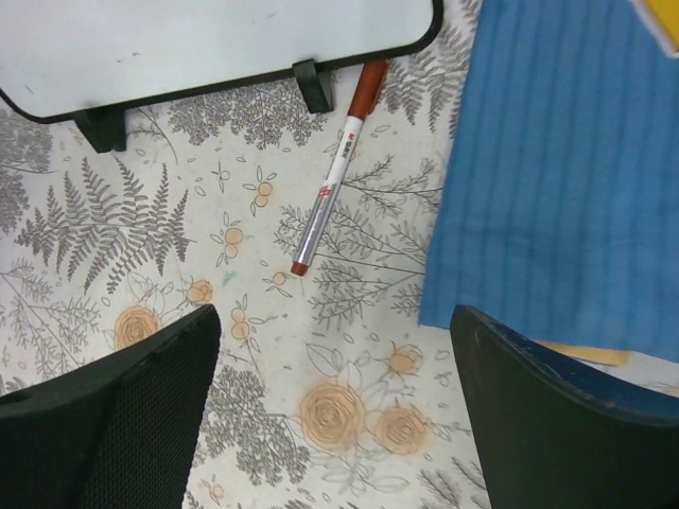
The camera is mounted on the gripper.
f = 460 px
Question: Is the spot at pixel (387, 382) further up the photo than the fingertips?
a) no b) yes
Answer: a

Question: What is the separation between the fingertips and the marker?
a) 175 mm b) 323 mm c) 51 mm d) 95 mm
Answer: a

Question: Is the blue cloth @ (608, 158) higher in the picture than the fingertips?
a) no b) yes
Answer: b

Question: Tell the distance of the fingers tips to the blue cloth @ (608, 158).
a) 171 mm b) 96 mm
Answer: a

